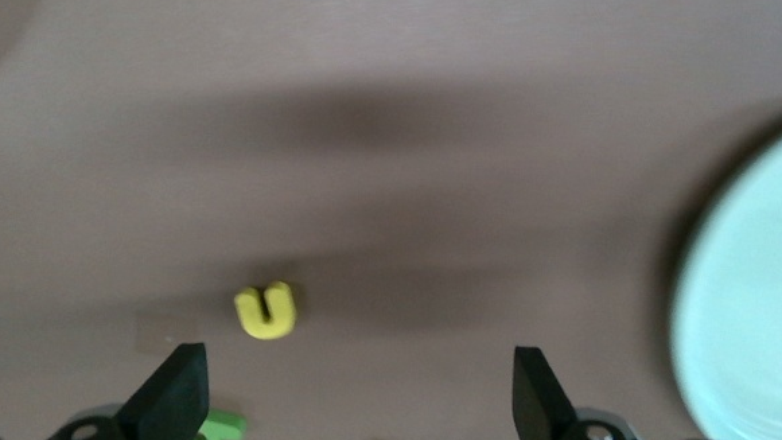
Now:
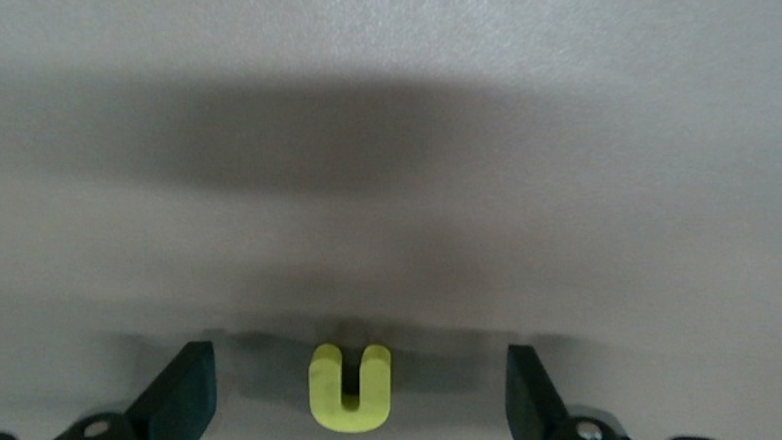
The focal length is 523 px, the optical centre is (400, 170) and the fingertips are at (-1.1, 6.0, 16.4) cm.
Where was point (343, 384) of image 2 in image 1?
[261, 308]
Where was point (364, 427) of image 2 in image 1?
[280, 333]
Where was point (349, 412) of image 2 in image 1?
[268, 325]
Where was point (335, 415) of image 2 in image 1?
[259, 328]
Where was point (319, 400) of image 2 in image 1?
[247, 320]
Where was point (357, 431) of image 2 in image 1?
[275, 337]
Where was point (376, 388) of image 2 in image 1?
[281, 307]
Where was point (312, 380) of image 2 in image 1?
[240, 309]
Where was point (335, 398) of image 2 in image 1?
[257, 318]
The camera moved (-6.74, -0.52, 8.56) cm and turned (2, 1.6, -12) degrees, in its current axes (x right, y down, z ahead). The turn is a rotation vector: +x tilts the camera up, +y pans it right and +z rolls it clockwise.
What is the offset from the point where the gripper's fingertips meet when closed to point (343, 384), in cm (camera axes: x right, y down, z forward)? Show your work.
Match in image 1: (261, 308)
Lens distortion: small
With the camera's turn undone = (261, 308) rotated by (-2, -1.6, 12) degrees = (216, 295)
Disparity in x = 216 − 343 = -127 px
Pixels from centre = 216 − 400 = -184 px
Depth = (focal length × move right − pixels from centre × move ahead) / disparity = (523 × (-6.74) − (-184) × 8.56) / (-127) = (-3525.02 − (-1575.04)) / (-127) = -1949.98 / (-127) = 15.4 cm
Right of the camera = (x − centre x) × depth / focal length = (343 − 400) × 15.4 / 523 = -1.7 cm
Down from the camera = (y − centre y) × depth / focal length = (384 − 170) × 15.4 / 523 = 6.3 cm
From the fingertips = (right, down, depth) − fingertips = (-1.7, 6.3, 15.4) − (-1.1, 6.0, 16.4) = (-0.6, 0.3, -1.0) cm
Would the fingertips close on that exact spot? yes
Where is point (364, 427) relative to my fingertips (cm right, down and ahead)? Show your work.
Match in image 1: (280, 333)
Lens distortion: small
With the camera's turn undone = (280, 333) rotated by (-2, -1.6, 12) degrees = (229, 324)
Disparity in x = 229 − 364 = -135 px
Pixels from centre = 229 − 400 = -171 px
Depth = (focal length × move right − pixels from centre × move ahead) / disparity = (523 × (-6.74) − (-171) × 8.56) / (-135) = (-3525.02 − (-1463.76)) / (-135) = -2061.26 / (-135) = 15.3 cm
Right of the camera = (x − centre x) × depth / focal length = (364 − 400) × 15.3 / 523 = -1.1 cm
Down from the camera = (y − centre y) × depth / focal length = (427 − 170) × 15.3 / 523 = 7.5 cm
From the fingertips = (right, down, depth) − fingertips = (-1.1, 7.5, 15.3) − (-1.1, 6.0, 16.4) = (0.0, 1.5, -1.1) cm
Would the fingertips close on that exact spot? maybe
